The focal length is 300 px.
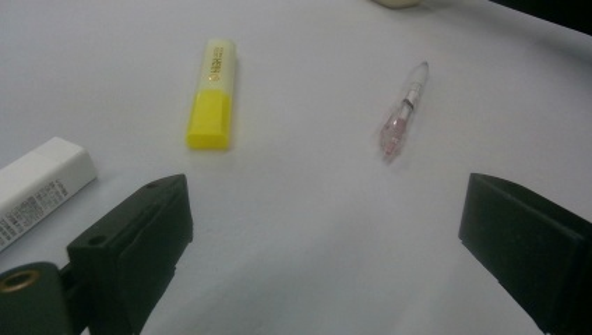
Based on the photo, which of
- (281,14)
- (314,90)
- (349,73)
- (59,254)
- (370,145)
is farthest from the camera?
(281,14)

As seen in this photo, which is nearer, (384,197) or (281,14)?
(384,197)

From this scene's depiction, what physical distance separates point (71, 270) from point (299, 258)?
3.84 inches

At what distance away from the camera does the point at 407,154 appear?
200 millimetres

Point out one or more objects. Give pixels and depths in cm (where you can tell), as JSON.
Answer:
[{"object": "yellow highlighter", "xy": [211, 95], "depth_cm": 19.3}, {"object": "clear pink pen", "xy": [402, 110]}]

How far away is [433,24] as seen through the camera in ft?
1.230

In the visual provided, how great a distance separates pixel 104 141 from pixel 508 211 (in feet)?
0.629

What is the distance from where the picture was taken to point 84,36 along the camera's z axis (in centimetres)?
24.6

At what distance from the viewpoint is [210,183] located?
0.163 metres

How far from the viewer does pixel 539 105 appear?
27.1 cm

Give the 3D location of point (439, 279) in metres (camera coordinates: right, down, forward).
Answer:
(0.068, 0.053, 0.143)

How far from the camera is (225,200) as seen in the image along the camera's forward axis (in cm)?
15.7

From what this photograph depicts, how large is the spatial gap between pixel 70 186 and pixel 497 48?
42.5 centimetres

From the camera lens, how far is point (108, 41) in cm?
24.7

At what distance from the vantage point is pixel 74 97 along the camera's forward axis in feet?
0.641

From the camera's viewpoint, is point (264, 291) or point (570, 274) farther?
point (264, 291)

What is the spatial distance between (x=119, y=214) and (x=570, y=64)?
0.464m

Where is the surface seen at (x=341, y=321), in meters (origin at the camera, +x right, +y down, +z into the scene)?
(0.019, 0.063, 0.124)
